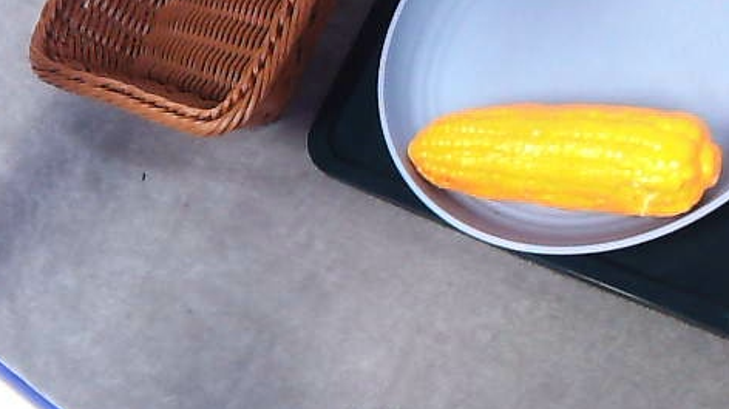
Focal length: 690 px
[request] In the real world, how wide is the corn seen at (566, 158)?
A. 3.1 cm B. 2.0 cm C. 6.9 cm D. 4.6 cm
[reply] D
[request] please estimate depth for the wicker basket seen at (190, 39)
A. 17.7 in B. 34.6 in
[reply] A
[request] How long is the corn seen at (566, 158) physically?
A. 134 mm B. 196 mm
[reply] A
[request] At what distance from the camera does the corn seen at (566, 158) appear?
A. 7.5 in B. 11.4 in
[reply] B
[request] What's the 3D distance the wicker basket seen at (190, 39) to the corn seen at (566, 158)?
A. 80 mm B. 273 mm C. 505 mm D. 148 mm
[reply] B
